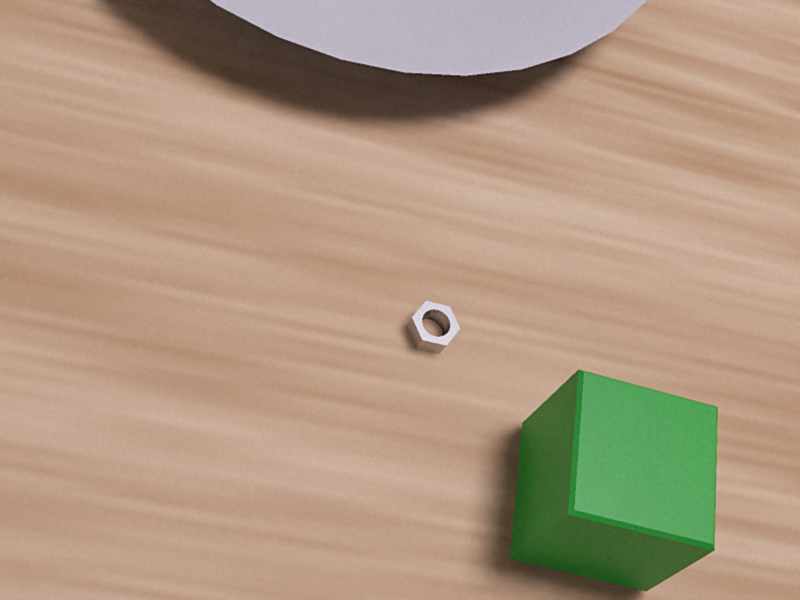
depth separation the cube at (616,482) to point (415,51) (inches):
1.9
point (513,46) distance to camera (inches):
14.1
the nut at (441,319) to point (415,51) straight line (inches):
2.4
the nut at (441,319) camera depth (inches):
13.4
